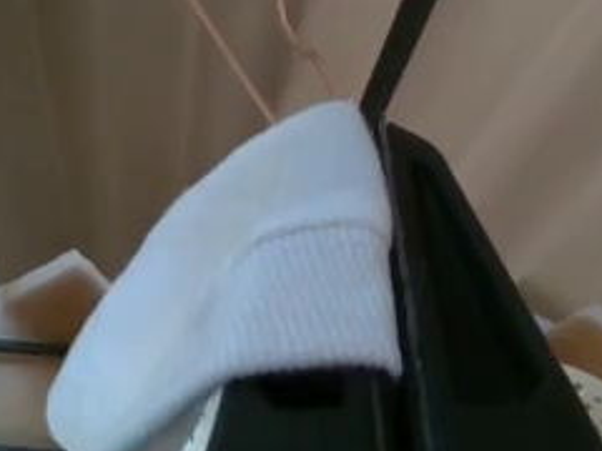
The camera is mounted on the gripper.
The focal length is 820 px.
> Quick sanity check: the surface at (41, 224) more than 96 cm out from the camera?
yes
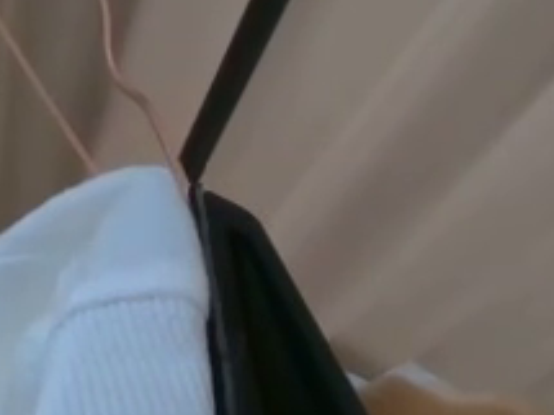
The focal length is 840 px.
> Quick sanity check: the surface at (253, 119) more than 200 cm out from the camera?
no
